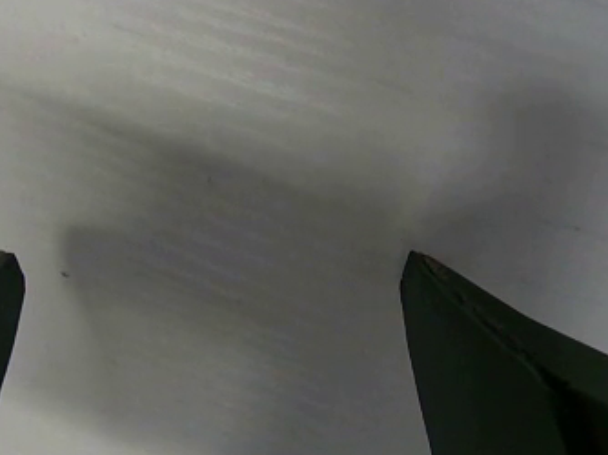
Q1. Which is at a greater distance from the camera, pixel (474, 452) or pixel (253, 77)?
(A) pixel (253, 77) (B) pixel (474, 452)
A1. A

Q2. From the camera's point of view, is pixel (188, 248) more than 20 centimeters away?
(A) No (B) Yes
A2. A

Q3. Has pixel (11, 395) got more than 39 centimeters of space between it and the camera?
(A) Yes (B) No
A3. B

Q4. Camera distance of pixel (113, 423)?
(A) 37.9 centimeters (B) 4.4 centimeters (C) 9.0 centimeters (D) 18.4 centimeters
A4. D

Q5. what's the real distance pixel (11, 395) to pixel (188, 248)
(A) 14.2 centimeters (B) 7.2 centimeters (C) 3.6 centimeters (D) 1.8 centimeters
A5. B

